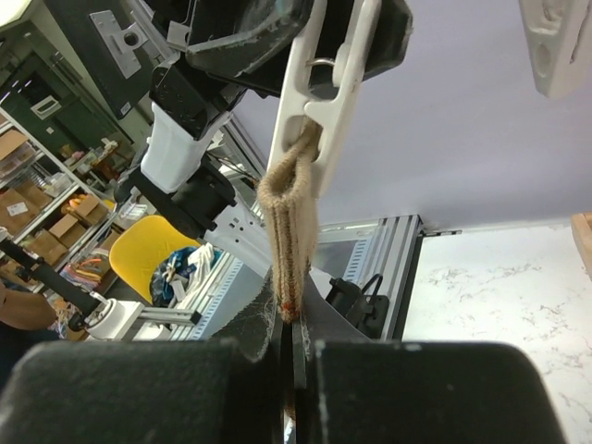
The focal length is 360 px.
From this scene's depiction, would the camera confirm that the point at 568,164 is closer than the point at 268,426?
No

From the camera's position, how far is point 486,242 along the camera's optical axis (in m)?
0.64

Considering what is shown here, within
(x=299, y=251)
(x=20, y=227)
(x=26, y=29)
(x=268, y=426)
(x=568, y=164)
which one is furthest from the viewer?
(x=26, y=29)

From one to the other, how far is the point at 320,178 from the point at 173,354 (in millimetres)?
74

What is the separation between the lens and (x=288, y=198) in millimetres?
77

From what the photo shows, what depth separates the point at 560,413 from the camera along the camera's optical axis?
1.359ft

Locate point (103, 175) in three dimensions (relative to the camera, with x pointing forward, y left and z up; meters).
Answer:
(4.369, 2.324, 0.578)

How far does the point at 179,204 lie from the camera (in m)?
0.45

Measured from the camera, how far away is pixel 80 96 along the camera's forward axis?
4.42m

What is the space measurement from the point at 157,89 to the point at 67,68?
5120 mm

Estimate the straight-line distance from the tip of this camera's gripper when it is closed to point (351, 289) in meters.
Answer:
0.41

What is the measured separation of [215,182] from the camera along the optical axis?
0.47 m

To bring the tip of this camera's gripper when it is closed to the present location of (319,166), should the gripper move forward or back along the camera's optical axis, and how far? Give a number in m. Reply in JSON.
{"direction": "back", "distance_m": 0.049}

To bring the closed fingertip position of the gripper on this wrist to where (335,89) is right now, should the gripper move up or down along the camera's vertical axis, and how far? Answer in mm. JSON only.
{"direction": "up", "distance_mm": 56}

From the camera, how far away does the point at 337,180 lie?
31.53 inches

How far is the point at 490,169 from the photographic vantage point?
2.073 ft

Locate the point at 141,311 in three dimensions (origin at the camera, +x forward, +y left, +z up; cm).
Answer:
(105.4, 44.6, -25.9)

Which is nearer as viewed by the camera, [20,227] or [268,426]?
[268,426]

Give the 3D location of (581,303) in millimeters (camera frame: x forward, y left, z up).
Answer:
(485, -390, -110)

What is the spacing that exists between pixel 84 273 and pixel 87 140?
2081 millimetres

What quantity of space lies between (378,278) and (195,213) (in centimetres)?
38.9

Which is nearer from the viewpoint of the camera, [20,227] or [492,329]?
[492,329]

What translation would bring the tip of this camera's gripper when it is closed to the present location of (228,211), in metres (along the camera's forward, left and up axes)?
(0.330, 0.084, 0.036)

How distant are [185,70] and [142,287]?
1.68 metres

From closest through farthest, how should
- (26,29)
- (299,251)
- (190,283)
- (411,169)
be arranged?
(299,251) < (411,169) < (190,283) < (26,29)

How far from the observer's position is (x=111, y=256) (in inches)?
67.80

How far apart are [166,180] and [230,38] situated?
33.6 centimetres
